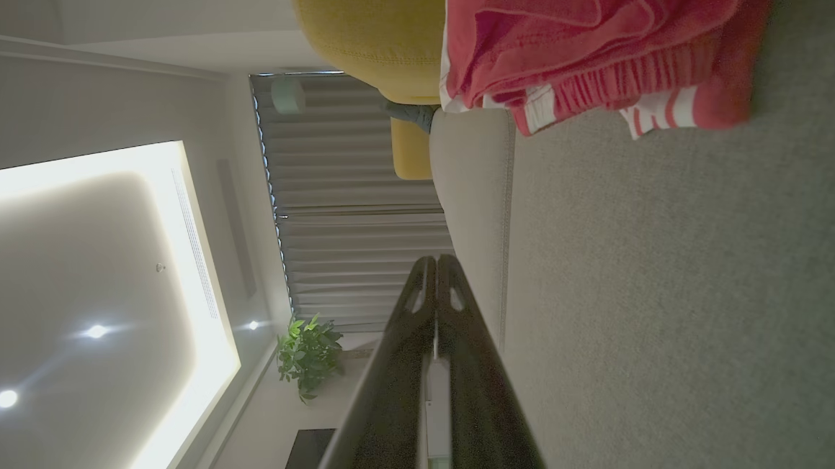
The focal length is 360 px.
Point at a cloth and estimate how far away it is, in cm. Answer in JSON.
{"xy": [585, 31], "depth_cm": 12.1}
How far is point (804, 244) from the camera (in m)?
0.106
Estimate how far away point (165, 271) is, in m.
2.688
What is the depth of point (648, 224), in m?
0.171
